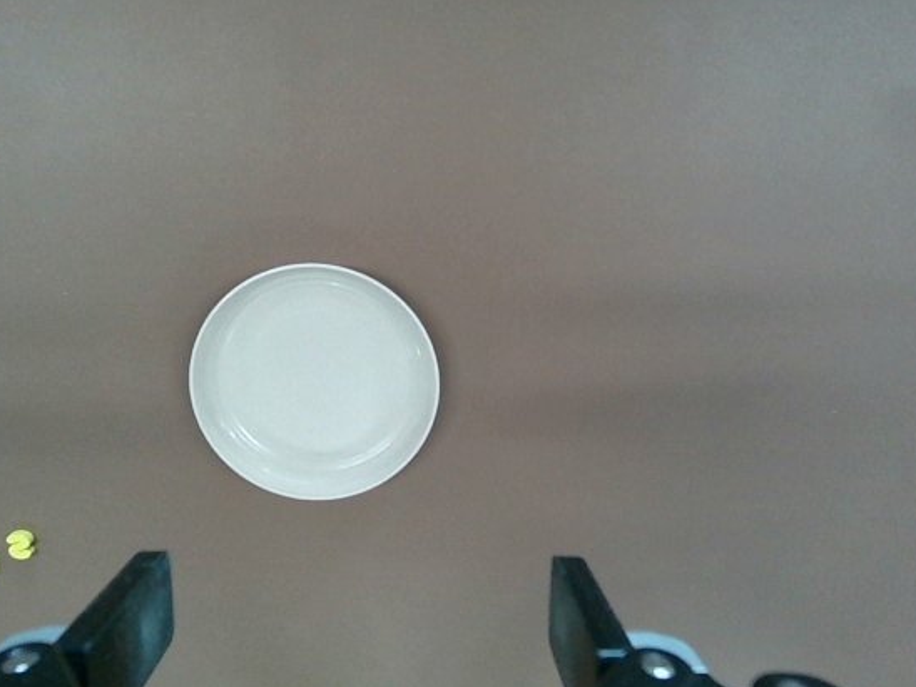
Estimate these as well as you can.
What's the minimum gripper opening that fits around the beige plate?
Approximately 20.0 centimetres.

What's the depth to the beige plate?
It's roughly 53.5 centimetres from the lens.

